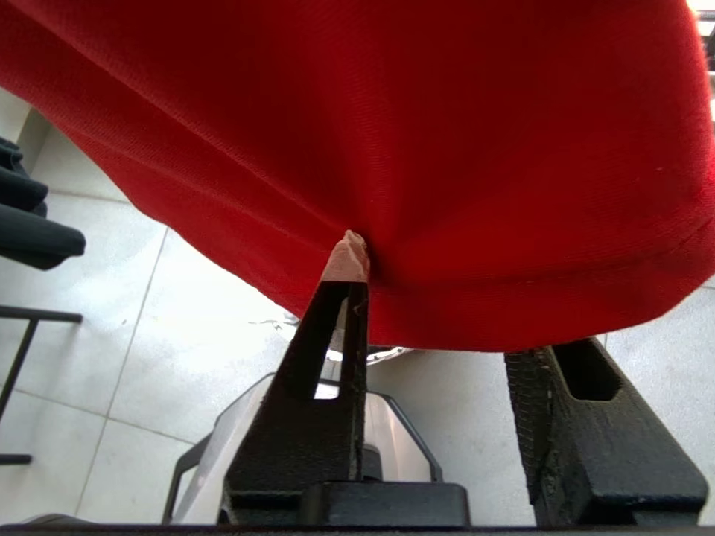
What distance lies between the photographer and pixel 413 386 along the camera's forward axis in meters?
1.105

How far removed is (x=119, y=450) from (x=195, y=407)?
25.5 cm

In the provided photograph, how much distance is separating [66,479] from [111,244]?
2.162ft

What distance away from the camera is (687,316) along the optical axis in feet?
3.107

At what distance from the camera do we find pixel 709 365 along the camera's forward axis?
91.9 cm

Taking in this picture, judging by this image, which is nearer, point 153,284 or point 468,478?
point 468,478

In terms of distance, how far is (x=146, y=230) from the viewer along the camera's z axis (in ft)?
4.758

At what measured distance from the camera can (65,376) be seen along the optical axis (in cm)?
143.8

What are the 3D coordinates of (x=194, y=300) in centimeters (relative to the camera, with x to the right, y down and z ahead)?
(-43.2, 8.7, 133.4)

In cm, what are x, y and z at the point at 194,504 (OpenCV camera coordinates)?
(-31.0, 45.6, 94.8)

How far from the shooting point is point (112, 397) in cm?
136.0

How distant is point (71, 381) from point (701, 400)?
1.588 m

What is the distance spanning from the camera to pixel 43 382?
1462mm

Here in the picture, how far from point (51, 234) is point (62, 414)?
0.827m

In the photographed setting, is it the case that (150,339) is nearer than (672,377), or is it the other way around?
(672,377)

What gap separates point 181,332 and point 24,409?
56.5 cm

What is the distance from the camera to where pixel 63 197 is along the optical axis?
161.1 cm

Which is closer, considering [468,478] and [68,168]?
[468,478]

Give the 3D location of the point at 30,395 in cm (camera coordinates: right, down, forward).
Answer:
(-94.3, 37.2, 146.9)

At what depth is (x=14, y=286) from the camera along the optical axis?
1.600 meters

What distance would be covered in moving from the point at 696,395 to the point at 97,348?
4.941ft
